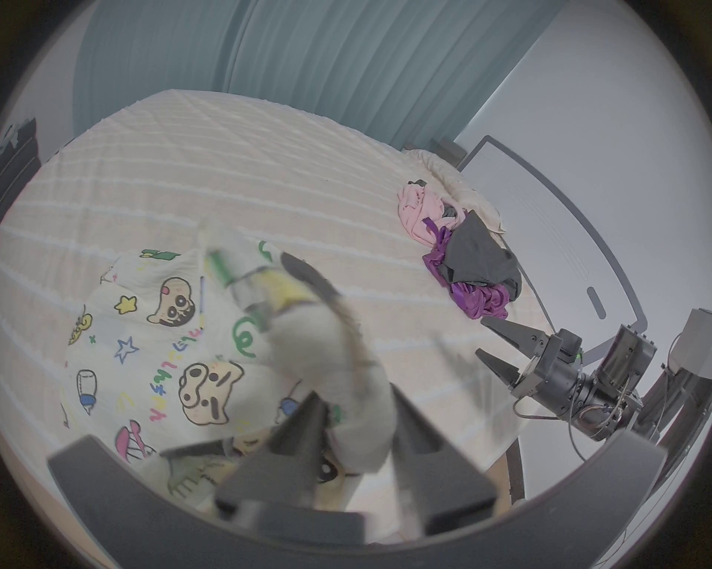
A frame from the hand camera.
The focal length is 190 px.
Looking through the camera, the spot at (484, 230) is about 52 centimeters away.
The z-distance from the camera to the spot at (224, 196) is 26 centimeters.
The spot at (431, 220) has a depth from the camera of 44 centimeters.
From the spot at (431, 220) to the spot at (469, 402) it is 40 centimeters.
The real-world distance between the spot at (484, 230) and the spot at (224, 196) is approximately 67 centimeters.
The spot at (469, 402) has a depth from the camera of 25 centimeters.
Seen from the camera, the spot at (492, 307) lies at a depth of 38 centimeters.
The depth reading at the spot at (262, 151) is 38 centimeters.
